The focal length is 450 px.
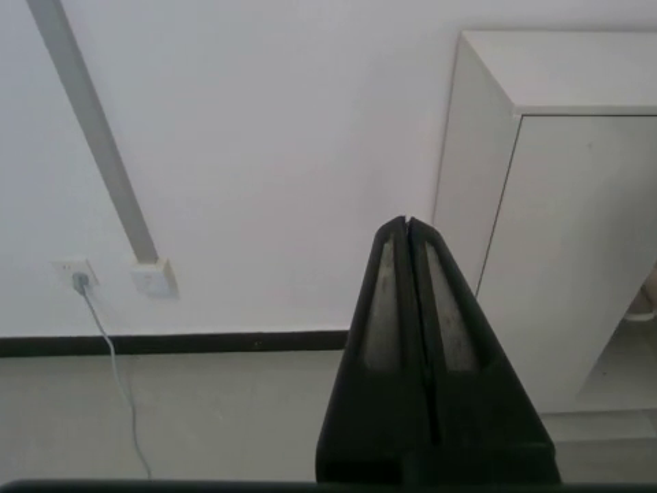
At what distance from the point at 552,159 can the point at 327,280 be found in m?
0.632

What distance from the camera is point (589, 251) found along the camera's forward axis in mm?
574

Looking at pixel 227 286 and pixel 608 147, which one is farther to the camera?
pixel 227 286

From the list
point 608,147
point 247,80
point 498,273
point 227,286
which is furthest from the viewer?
point 227,286

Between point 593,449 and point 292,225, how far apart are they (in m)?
0.848

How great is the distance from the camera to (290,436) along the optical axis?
1029 millimetres

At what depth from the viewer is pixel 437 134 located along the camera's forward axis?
0.791m

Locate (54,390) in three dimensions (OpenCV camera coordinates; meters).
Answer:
(-0.664, 0.352, 1.149)

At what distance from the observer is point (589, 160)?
48.0 cm

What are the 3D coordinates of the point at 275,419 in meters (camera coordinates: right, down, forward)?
(-0.122, 0.406, 1.060)

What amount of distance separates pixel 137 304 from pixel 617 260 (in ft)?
3.260

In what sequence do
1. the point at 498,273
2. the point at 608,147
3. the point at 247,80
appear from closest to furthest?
1. the point at 608,147
2. the point at 498,273
3. the point at 247,80

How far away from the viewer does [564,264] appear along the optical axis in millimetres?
591

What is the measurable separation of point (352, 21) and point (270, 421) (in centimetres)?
85.6

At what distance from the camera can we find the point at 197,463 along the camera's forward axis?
3.287 feet

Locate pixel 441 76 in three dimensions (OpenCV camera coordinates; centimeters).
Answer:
(18.5, -27.9, 72.3)

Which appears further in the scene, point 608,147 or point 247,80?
point 247,80

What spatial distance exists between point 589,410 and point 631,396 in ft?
0.354

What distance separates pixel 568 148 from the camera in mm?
468

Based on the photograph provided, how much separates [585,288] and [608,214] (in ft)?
0.456

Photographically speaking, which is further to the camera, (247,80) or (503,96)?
(247,80)

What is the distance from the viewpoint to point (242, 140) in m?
0.809

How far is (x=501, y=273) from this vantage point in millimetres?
593
